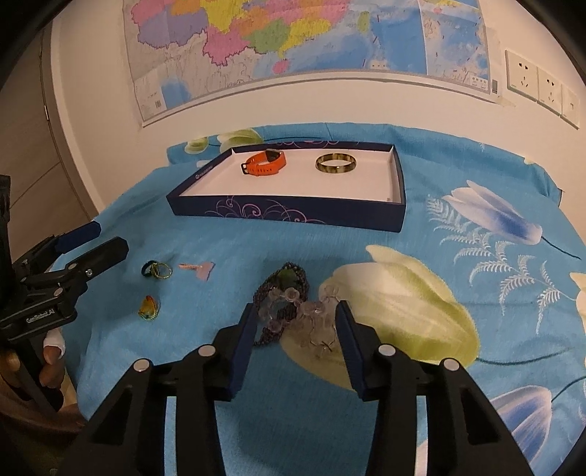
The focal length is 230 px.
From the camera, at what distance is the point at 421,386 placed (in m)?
0.059

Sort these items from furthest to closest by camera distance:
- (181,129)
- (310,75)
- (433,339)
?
1. (181,129)
2. (310,75)
3. (433,339)

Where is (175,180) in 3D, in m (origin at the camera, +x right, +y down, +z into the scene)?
(-0.243, -0.148, 0.395)

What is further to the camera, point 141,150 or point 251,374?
point 141,150

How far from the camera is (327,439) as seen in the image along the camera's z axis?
8.9cm

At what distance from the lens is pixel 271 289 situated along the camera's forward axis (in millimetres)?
166

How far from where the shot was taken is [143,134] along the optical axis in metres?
0.541

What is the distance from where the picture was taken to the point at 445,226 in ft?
0.636

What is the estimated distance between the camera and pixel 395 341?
0.409 feet

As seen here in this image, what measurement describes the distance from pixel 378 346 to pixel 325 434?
0.065 meters

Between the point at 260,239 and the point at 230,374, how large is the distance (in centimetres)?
16.1

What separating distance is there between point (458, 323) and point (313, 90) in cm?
43.8

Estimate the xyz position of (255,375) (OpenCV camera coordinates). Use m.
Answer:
(-0.024, 0.076, 0.124)

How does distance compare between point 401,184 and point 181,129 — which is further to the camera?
point 181,129

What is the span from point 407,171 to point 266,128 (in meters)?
0.306

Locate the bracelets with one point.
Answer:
(293, 311)

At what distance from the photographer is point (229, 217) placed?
0.257 meters

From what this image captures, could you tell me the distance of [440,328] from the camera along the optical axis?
0.121 meters
